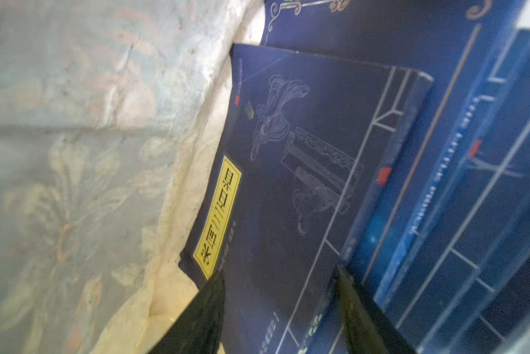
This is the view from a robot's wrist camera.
The off-center distance of the navy book at pixel [321, 116] from the gripper centerline is 0.7 inches to the right.
The fingertips would draw even with the yellow label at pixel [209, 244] after a forward move of 2.6 inches.
The camera is separated from the navy book at pixel [321, 116] by 4.2 inches.
The horizontal offset in the image from the tool tip to the yellow label is 2.4 inches to the left.
